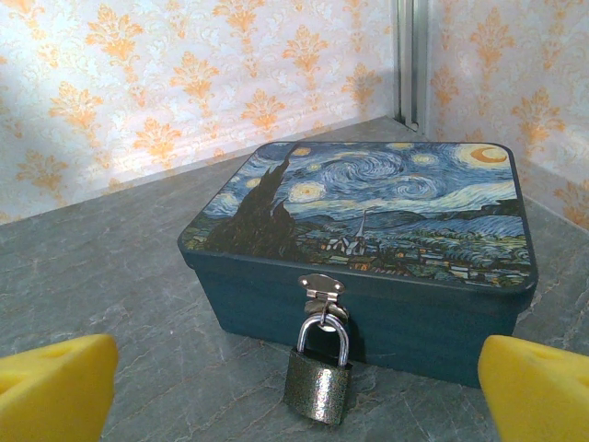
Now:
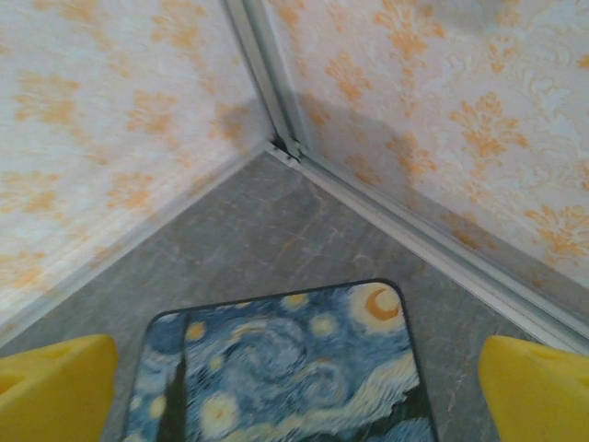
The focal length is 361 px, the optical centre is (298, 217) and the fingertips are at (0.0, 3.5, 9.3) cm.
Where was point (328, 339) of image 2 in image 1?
[426, 166]
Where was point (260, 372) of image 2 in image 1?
[354, 175]
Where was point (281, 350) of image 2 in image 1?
[378, 167]
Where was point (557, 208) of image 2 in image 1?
out of view
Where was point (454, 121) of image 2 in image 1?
out of view
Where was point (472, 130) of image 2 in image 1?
out of view
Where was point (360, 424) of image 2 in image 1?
[445, 211]
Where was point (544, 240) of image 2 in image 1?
out of view
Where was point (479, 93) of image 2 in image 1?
out of view
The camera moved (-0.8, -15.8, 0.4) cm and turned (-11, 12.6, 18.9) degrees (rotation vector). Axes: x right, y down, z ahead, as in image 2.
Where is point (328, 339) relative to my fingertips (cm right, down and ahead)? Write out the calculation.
In image 1: (426, 166)
Lens distortion: small
With the camera's turn undone = (426, 166) rotated by (11, -12.6, -18.9) degrees = (313, 71)
Disparity in y = 71 − 339 = -268 px
Pixels from centre = 71 − 217 = -146 px
Depth = (focal length × move down − pixels from centre × move ahead) ÷ disparity = (361 × (-15.8) − (-146) × 0.4) ÷ (-268) = (-5703.8 − (-58.4)) ÷ (-268) = -5645.4 ÷ (-268) = 21.1 cm
Right of the camera = (x − centre x) × depth ÷ focal length = (328 − 298) × 21.1 ÷ 361 = 1.8 cm
Down from the camera = (y − centre y) × depth ÷ focal length = (339 − 217) × 21.1 ÷ 361 = 7.1 cm
From the fingertips = (right, down, depth) − fingertips = (1.8, 7.1, 21.1) − (0.0, 3.5, 9.3) = (1.8, 3.6, 11.8) cm
Between the fingers? no
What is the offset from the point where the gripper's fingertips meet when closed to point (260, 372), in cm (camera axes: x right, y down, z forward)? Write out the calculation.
In image 1: (354, 175)
Lens distortion: small
With the camera's turn undone = (354, 175) rotated by (11, -12.6, -18.9) degrees = (247, 100)
Disparity in y = 100 − 372 = -272 px
Pixels from centre = 100 − 217 = -117 px
Depth = (focal length × move down − pixels from centre × move ahead) ÷ disparity = (361 × (-15.8) − (-117) × 0.4) ÷ (-272) = (-5703.8 − (-46.8)) ÷ (-272) = -5657 ÷ (-272) = 20.8 cm
Right of the camera = (x − centre x) × depth ÷ focal length = (260 − 298) × 20.8 ÷ 361 = -2.2 cm
Down from the camera = (y − centre y) × depth ÷ focal length = (372 − 217) × 20.8 ÷ 361 = 8.9 cm
From the fingertips = (right, down, depth) − fingertips = (-2.2, 8.9, 20.8) − (0.0, 3.5, 9.3) = (-2.2, 5.4, 11.5) cm
Between the fingers? no
